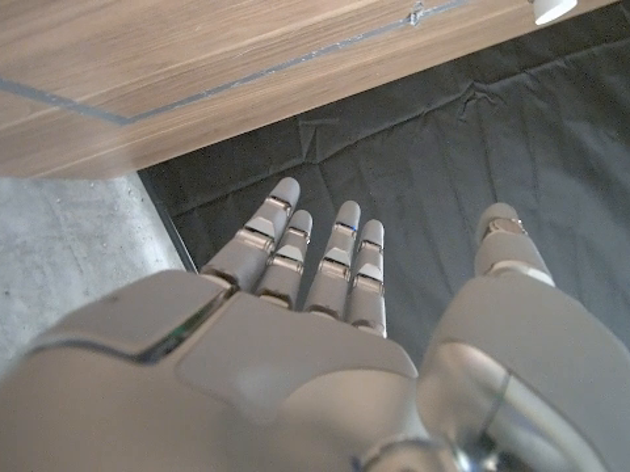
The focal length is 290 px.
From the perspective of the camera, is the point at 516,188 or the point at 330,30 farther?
the point at 516,188

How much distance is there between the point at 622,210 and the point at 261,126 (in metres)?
0.901

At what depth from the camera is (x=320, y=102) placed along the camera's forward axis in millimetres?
646

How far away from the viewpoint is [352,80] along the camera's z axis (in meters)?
0.563

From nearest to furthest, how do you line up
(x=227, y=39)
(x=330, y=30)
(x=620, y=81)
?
(x=227, y=39)
(x=330, y=30)
(x=620, y=81)

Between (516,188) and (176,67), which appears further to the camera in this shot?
(516,188)

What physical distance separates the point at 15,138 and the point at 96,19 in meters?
0.239

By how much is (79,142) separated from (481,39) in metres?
0.713

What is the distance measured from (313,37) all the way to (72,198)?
0.529 metres

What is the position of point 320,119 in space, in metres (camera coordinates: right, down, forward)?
(0.020, -0.246, 0.683)

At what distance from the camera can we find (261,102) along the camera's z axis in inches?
21.07

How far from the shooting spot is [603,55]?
0.584 metres

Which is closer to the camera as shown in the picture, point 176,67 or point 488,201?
point 176,67

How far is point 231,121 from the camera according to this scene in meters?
0.577

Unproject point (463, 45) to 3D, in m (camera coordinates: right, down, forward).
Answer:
(0.303, -0.356, 0.561)

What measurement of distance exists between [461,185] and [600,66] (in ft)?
1.289

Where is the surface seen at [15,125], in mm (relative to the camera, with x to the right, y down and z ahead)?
(-316, -109, 371)

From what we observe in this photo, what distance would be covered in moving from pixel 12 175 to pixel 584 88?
3.592 feet

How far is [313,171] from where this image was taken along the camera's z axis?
2.313 ft

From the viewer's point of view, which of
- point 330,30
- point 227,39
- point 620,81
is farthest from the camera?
point 620,81

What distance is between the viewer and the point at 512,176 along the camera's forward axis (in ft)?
2.129

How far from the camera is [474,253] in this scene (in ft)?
2.273

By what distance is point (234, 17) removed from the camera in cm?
29.1
